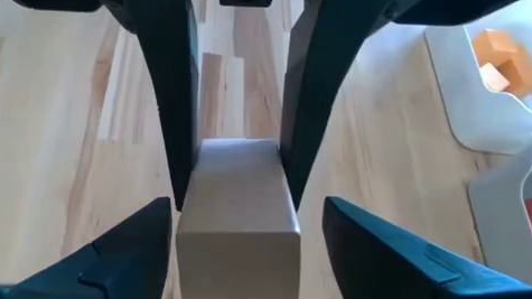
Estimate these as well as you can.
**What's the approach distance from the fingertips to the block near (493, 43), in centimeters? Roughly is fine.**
Approx. 33 cm.

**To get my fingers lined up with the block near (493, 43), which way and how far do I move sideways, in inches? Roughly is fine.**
Maybe 12 in right.

